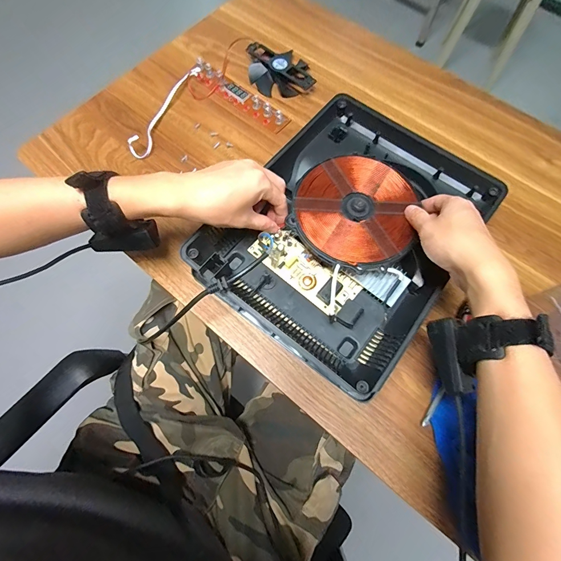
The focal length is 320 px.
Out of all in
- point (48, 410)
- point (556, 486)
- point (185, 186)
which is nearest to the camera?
point (556, 486)

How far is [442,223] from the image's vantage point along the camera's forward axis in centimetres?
31.9

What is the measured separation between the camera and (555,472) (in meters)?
0.196

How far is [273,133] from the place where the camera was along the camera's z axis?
51.6cm

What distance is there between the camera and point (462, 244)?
0.289 metres

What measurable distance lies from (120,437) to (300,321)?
0.322m

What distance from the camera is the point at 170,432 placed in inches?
18.26

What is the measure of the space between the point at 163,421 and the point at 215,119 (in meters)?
0.472

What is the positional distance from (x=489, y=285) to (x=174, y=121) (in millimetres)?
509

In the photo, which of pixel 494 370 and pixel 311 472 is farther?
pixel 311 472

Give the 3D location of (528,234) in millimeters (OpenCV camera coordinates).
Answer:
(356, -66, 459)

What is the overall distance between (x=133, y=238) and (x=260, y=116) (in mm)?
305

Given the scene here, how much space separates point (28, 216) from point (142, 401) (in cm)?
28.9

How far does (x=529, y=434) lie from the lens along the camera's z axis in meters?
0.214

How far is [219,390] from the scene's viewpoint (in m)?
0.510

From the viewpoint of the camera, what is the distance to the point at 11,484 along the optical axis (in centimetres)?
26.2

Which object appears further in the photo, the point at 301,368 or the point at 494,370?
the point at 301,368

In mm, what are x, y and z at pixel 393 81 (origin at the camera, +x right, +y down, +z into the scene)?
(196, -345, 553)

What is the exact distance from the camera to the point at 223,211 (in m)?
0.339

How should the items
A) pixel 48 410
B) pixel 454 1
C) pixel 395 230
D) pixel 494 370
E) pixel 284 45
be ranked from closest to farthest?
1. pixel 494 370
2. pixel 395 230
3. pixel 48 410
4. pixel 284 45
5. pixel 454 1

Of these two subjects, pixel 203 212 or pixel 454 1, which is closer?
pixel 203 212

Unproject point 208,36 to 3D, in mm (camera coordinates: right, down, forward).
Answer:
(-132, -451, 591)

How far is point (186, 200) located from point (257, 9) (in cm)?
52.7
